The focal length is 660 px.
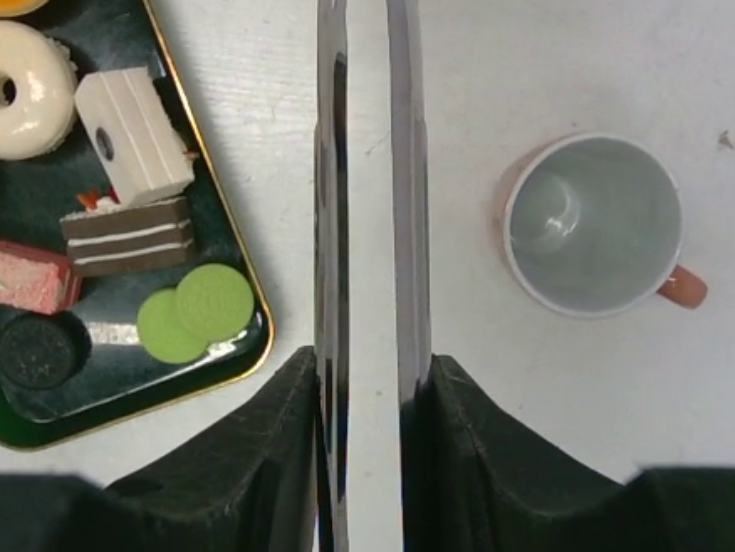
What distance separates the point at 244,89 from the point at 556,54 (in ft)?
0.58

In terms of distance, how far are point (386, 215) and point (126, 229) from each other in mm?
143

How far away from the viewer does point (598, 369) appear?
0.40 meters

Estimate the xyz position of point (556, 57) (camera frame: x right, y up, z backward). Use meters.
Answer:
(0.107, 0.124, -0.371)

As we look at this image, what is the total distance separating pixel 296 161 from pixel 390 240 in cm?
7.0

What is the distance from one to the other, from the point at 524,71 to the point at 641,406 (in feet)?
0.71

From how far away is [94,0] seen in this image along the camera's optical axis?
0.36 m

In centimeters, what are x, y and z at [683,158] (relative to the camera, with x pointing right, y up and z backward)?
(18.5, 6.9, -37.9)

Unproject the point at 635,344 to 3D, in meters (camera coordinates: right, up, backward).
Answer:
(0.164, -0.042, -0.397)

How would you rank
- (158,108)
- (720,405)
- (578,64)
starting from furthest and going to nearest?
(720,405) > (578,64) > (158,108)

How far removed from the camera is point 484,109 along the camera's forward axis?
1.231 feet

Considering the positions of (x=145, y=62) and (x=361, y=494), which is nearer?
(x=145, y=62)

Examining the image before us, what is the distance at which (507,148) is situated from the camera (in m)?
0.38

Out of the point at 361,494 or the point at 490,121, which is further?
the point at 361,494

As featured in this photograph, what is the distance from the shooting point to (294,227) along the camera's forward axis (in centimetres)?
38.5

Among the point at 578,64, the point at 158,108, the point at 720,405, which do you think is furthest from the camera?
the point at 720,405

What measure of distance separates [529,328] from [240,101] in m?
0.21

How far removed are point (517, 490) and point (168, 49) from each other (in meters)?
0.36

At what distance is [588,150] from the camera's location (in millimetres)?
289

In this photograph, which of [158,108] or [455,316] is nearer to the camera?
[158,108]

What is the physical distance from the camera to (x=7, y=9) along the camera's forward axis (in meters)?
0.34

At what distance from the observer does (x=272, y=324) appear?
37.4 cm

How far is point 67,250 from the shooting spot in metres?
0.36
